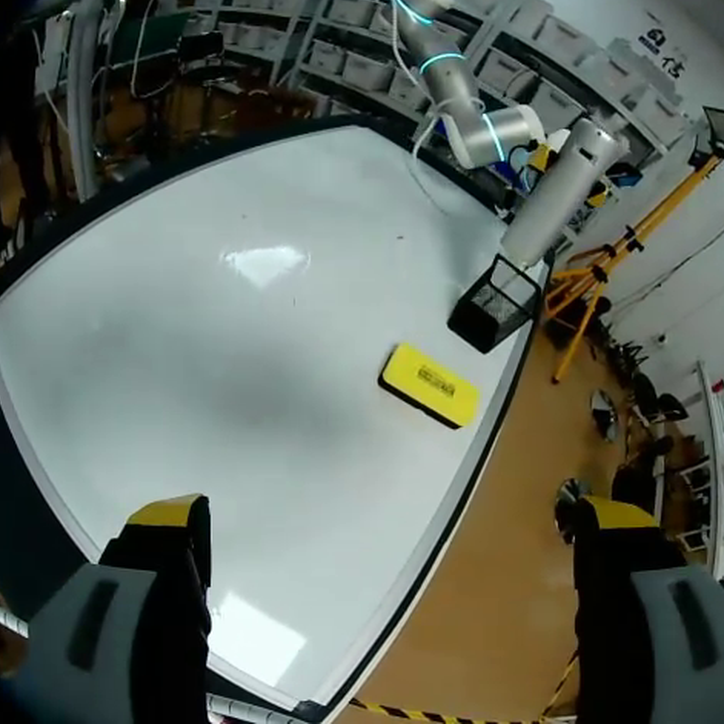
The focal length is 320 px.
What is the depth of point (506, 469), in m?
1.32
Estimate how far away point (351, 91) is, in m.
1.62
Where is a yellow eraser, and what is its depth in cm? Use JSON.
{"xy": [412, 377], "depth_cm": 33.5}
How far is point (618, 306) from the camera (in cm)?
219.3
